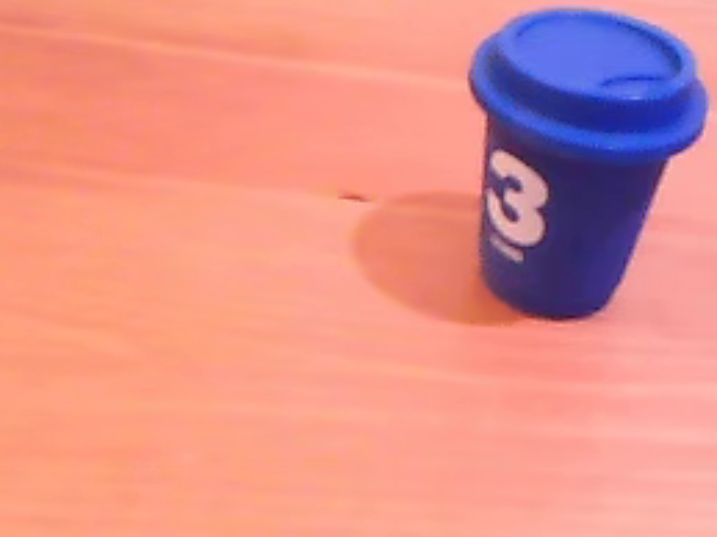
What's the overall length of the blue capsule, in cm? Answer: About 4.7 cm
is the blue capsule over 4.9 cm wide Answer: No
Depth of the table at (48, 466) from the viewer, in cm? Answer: About 16.7 cm
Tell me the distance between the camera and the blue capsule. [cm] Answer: About 18.0 cm
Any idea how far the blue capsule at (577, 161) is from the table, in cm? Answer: About 8.4 cm
